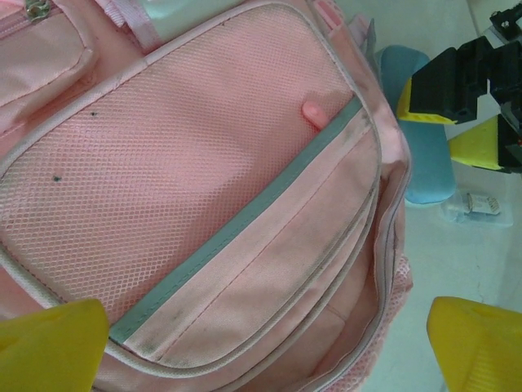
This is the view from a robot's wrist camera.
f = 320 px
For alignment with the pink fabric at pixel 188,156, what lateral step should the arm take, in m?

Left: 0.039 m.

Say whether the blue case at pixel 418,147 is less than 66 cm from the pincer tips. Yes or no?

Yes.

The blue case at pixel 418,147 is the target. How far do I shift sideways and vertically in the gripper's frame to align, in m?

Right: 0.154 m, down: 0.023 m.

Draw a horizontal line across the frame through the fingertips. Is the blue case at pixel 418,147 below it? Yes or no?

No.

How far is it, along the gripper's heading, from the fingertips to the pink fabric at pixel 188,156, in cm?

8.6 cm.

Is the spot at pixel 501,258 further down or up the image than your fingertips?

Up.

